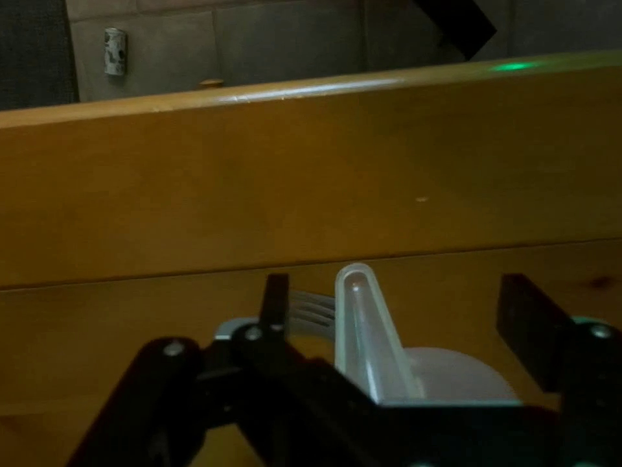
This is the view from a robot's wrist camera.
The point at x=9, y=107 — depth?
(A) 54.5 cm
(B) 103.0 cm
B
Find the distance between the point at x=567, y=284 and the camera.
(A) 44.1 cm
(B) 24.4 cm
B
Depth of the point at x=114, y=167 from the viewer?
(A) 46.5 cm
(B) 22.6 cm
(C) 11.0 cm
B
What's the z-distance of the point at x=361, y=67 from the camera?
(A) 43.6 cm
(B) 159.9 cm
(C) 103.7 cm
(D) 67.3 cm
C
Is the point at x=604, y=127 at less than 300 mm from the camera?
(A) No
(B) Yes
B
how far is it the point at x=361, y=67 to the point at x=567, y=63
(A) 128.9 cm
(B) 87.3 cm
B
